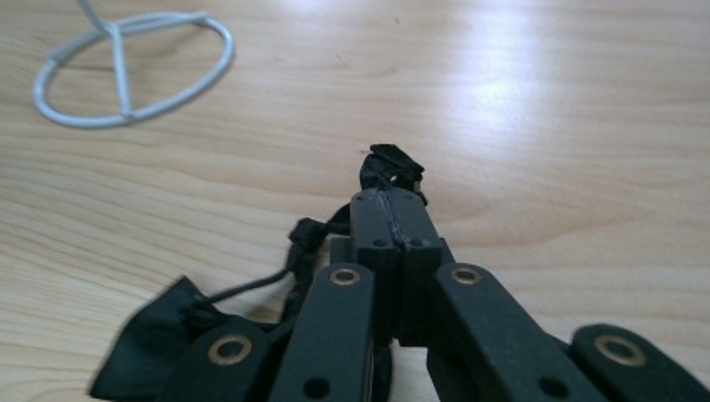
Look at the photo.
Question: Work out how far the surface at column 658, row 124 is from the surface at column 471, row 220. Give it in centimeters.
Answer: 12.5 centimeters

Question: Distance of the surface at column 119, row 307 from the lens? Give it in centimeters.
Answer: 15.2 centimeters

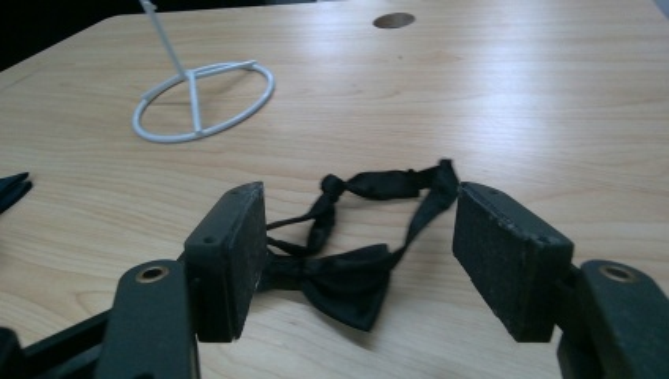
Question: Work out how far the surface at column 273, row 333 is from the surface at column 191, row 155. Give it in centimeters.
Answer: 16.7 centimeters

Question: Distance of the surface at column 191, row 155 from the lens? Give it in centimeters.
Answer: 27.0 centimeters

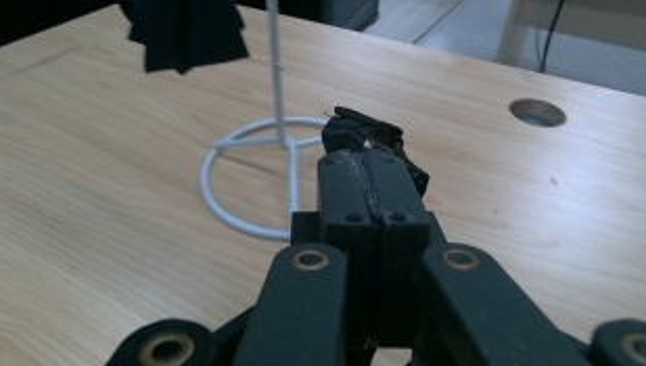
Question: Work out how far the surface at column 218, row 321 is from the surface at column 147, row 97. Give it in centimeters.
Answer: 25.6 centimeters

Question: Distance of the surface at column 636, row 239 from the lens? Give it in centimeters.
Answer: 29.6 centimeters

